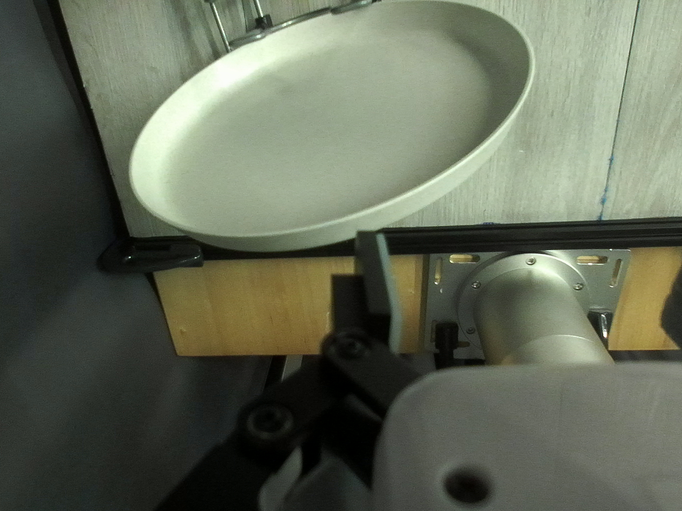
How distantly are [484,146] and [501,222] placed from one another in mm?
270

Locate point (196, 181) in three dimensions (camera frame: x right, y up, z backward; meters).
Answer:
(-0.090, 0.046, -0.315)

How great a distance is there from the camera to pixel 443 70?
1.155 feet

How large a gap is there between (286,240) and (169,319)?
1.288 ft

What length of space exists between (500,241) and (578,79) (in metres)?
0.153

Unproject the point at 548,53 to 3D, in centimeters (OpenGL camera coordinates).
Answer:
(16.8, 16.4, -41.9)

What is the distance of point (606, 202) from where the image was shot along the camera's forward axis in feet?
1.560

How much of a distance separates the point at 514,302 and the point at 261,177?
0.255 metres

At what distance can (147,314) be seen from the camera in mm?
559

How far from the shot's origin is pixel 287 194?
291 mm

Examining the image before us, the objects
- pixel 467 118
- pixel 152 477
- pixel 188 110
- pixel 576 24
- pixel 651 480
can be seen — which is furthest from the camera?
pixel 152 477

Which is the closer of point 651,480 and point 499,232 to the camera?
point 651,480

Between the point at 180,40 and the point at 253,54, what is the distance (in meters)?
0.082

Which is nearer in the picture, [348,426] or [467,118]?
[348,426]

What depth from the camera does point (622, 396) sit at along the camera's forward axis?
77 mm

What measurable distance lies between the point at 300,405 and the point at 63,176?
44.8 centimetres

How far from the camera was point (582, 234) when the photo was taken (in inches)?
19.03

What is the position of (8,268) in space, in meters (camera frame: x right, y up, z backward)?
(-0.259, -0.010, -0.387)

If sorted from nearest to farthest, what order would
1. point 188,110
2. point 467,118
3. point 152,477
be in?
point 467,118 → point 188,110 → point 152,477

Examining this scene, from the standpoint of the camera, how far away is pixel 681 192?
0.467 m

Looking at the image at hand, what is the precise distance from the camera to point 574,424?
73mm

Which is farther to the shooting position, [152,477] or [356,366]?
[152,477]

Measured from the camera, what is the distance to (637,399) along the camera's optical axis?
0.077 m
